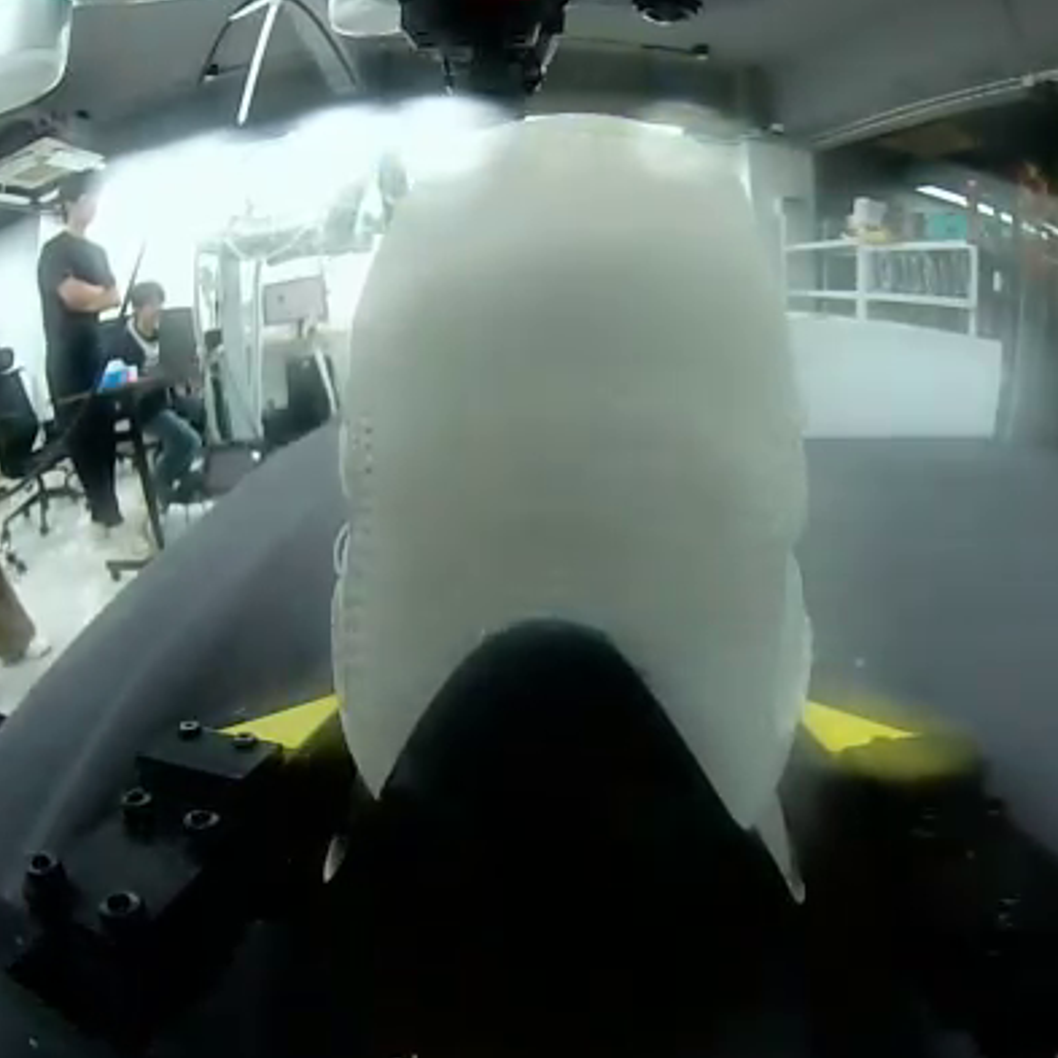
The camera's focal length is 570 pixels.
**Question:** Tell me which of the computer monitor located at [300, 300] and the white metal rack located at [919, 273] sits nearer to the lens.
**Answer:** the white metal rack

